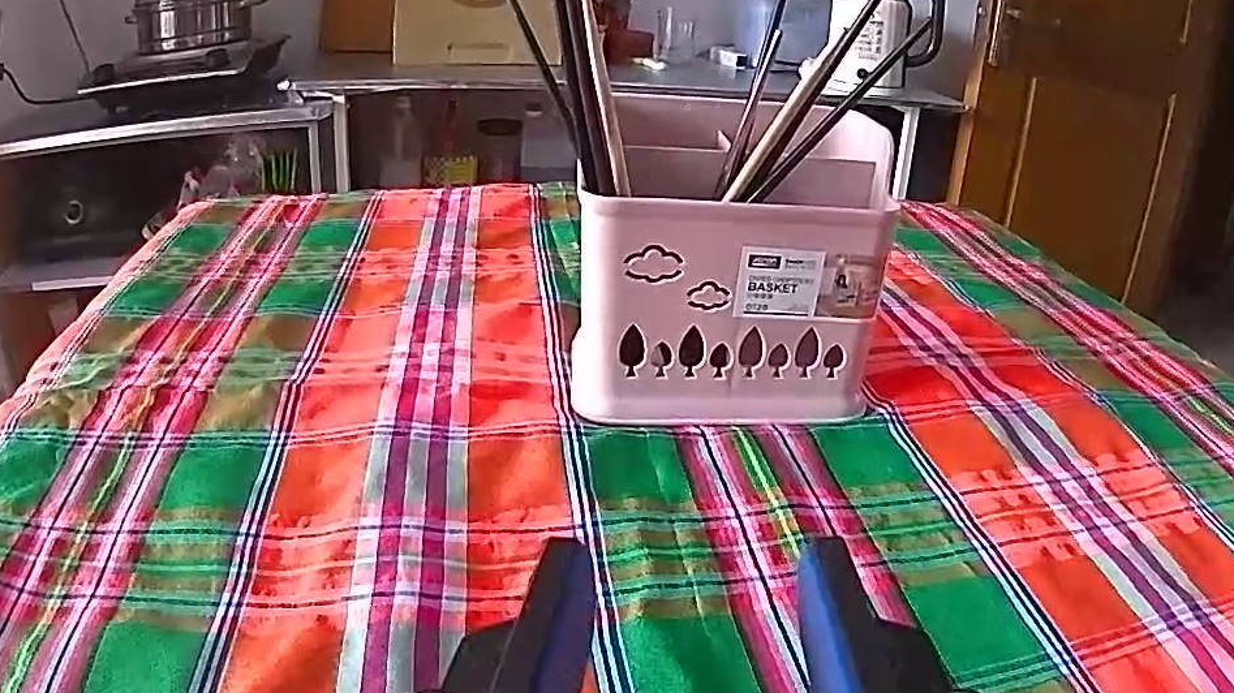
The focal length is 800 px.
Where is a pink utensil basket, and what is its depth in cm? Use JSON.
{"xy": [714, 314], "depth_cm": 36.5}
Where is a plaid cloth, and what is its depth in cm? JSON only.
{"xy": [302, 455], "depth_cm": 31.9}
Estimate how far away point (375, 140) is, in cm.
143.4
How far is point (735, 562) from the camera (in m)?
0.298
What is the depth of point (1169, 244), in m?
1.848
